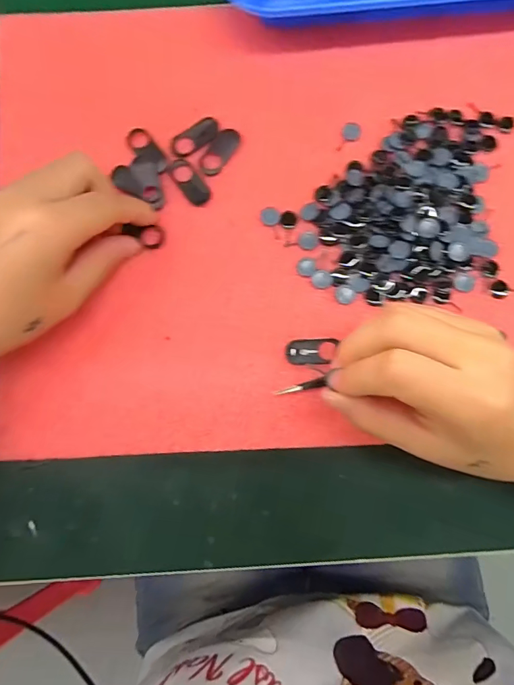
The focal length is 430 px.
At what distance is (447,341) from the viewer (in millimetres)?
164

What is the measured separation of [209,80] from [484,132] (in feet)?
0.54

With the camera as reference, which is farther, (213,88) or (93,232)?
(213,88)

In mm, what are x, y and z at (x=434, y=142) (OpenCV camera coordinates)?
(103, -116, 248)

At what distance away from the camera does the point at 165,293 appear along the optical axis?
0.24 m

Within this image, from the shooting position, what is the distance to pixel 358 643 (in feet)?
1.00

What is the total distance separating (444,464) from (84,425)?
18.2cm

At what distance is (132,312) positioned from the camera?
242 mm

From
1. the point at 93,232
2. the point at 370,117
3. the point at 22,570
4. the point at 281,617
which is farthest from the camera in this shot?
the point at 281,617

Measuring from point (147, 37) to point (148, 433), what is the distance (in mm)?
238

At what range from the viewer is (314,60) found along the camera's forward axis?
0.849 ft

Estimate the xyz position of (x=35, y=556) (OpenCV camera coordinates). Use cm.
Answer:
(-11.9, 11.5, 23.1)

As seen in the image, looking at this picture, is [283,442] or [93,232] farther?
[283,442]

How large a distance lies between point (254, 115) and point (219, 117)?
0.069ft

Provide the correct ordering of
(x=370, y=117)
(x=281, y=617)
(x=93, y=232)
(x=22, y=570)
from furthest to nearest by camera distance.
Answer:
(x=281, y=617) → (x=370, y=117) → (x=22, y=570) → (x=93, y=232)

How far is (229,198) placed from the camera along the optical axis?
24.8 cm

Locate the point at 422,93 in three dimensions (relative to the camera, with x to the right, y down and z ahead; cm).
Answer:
(9.8, -14.7, 25.4)

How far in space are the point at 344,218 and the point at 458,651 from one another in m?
0.30

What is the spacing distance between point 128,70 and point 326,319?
0.19 meters

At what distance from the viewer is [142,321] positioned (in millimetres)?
241

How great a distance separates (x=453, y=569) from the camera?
0.43 metres

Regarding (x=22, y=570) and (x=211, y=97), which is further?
(x=211, y=97)

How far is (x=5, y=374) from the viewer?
23.9cm
